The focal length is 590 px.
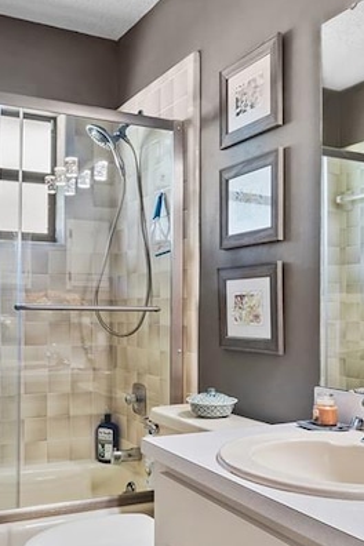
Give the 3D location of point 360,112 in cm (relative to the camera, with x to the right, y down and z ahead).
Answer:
(48, -43, 167)

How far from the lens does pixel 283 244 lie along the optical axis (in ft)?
6.42

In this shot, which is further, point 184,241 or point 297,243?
point 184,241

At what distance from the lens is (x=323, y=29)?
70.5 inches

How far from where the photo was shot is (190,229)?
98.1 inches

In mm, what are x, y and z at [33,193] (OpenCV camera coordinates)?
(-628, -327, 2444)

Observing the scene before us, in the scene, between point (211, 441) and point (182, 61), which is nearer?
point (211, 441)

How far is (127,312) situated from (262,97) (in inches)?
41.8

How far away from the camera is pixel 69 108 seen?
95.7 inches

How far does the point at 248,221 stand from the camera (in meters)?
2.11

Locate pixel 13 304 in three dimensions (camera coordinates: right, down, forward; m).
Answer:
(-0.71, 0.13, 2.38)

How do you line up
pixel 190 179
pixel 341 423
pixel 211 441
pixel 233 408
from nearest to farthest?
pixel 211 441 → pixel 341 423 → pixel 233 408 → pixel 190 179

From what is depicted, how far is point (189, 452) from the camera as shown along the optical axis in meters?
1.28

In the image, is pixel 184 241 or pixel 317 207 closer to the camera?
pixel 317 207

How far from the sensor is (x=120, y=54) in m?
3.15

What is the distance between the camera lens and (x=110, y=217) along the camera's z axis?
260cm

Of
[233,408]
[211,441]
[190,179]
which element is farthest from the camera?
[190,179]

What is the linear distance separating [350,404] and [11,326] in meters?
1.39

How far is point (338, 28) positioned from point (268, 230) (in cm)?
62

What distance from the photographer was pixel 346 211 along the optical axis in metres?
1.70

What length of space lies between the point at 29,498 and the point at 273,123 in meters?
1.69

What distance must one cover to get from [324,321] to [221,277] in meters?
0.57

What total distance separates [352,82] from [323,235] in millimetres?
425
